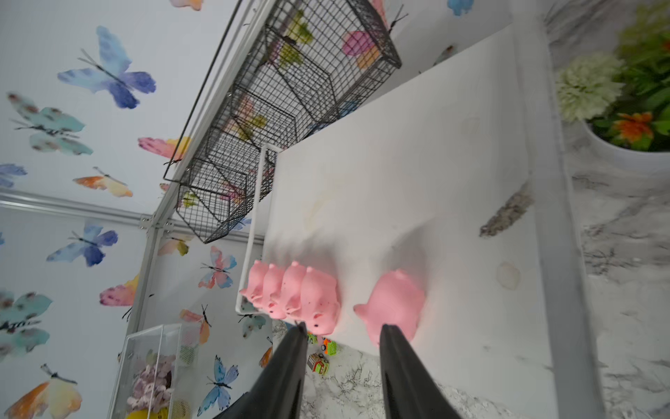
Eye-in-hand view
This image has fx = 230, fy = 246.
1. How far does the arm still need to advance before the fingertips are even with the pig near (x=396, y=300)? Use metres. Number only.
0.037
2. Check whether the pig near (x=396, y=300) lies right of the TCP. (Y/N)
Y
